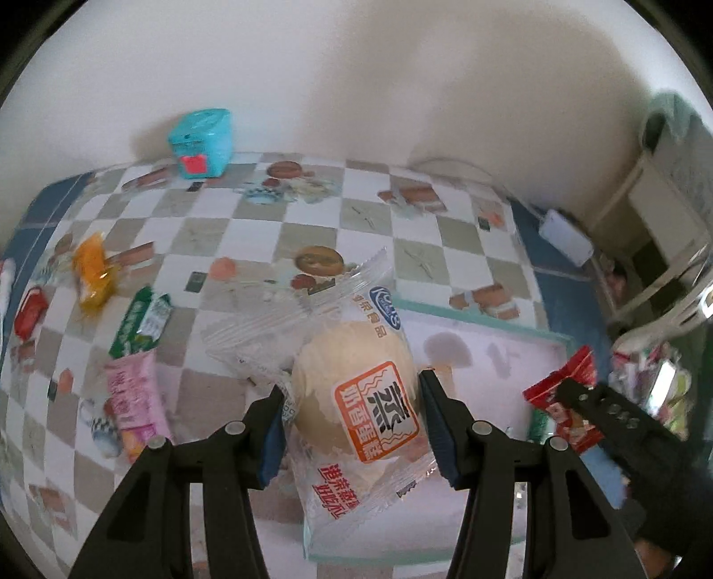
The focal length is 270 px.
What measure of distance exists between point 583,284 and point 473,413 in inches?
14.04

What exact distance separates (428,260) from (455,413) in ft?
0.83

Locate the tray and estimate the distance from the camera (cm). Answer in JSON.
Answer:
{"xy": [490, 321], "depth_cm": 25.9}

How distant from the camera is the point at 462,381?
9.73 inches

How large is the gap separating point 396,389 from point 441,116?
39.7 centimetres

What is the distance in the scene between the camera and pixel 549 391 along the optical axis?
169mm

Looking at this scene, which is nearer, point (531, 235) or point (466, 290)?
point (466, 290)

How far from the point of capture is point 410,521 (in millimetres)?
178

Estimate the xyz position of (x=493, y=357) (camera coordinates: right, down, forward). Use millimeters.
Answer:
(149, 56, 265)

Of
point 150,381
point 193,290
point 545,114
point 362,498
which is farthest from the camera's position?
point 545,114

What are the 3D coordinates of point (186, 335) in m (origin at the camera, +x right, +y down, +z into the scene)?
(-0.160, 0.028, 0.224)

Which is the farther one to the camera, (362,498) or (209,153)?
(209,153)

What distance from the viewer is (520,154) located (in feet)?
1.15

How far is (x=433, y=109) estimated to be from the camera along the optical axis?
12.14 inches

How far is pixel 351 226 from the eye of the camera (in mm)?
319

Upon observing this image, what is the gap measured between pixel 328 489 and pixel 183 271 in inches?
10.45

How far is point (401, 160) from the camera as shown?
391mm

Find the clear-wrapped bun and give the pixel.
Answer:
(356, 392)

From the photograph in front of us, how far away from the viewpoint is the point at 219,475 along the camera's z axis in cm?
5.4
